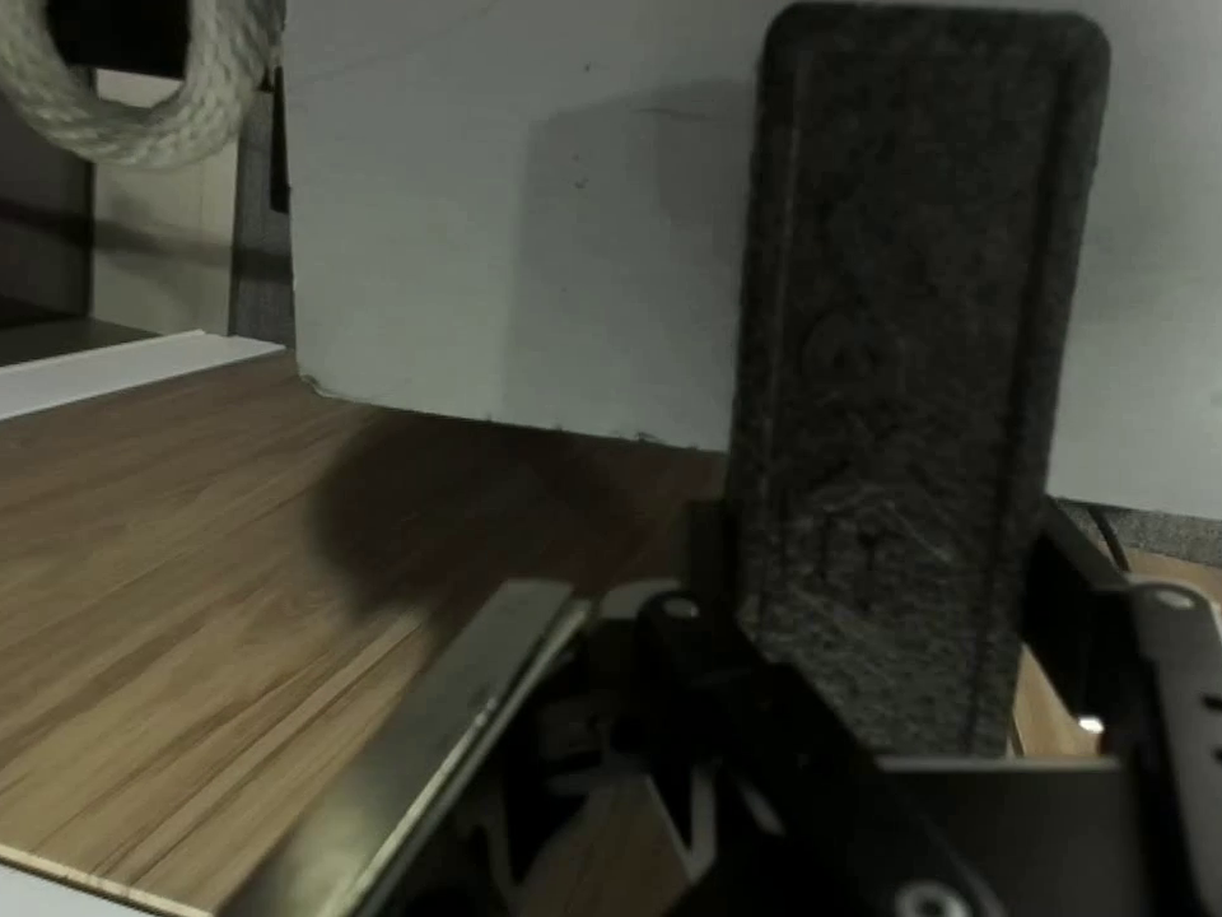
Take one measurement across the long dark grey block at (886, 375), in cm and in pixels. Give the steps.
Real size: about 5.0 cm
Edges: (737, 362), (1058, 390)
Size in the image = sqrt((1058 - 737)^2 + (390 - 362)^2) = 322 px
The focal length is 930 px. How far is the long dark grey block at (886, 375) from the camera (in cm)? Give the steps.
Depth = focal length * real size / size in the image = 930 * 5.0 / 322 = 14.4 cm
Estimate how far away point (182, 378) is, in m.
1.110
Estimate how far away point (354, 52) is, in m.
0.202
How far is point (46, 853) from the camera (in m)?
0.412
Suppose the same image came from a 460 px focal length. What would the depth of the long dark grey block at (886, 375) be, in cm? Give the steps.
Depth = focal length * real size / size in the image = 460 * 5.0 / 322 = 7.1 cm
